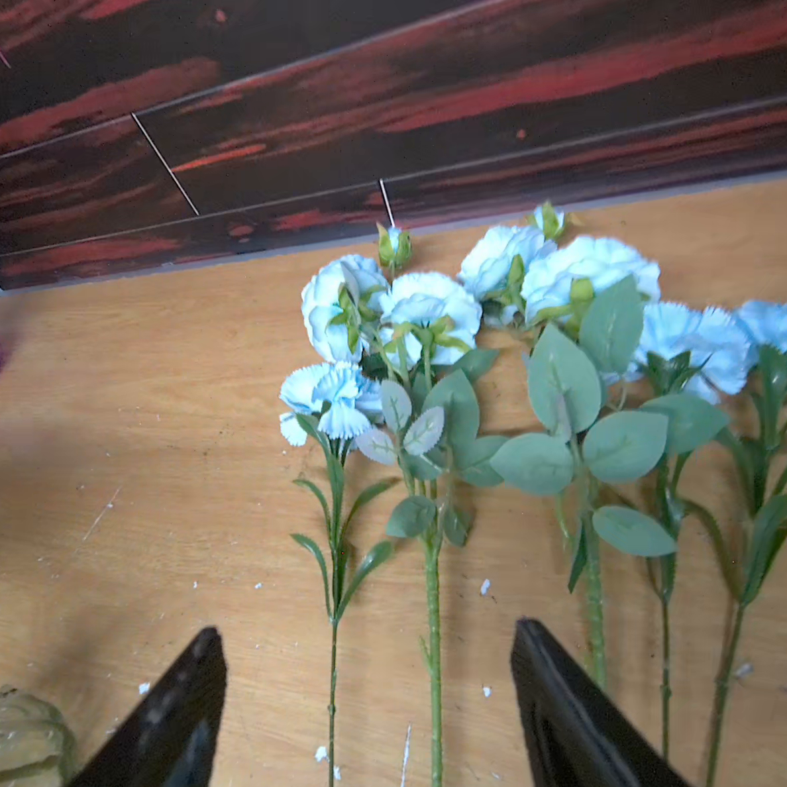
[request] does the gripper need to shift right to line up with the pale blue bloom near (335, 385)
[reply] no
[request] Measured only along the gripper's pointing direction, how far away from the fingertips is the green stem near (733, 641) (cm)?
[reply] approximately 6.8 centimetres
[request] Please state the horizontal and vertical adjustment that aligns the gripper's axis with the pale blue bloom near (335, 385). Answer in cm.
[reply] left by 1.7 centimetres / down by 3.6 centimetres
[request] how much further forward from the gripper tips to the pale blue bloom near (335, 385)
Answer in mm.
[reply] approximately 197 millimetres
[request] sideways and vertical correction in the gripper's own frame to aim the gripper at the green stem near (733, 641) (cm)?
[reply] right by 16.3 centimetres / down by 9.0 centimetres
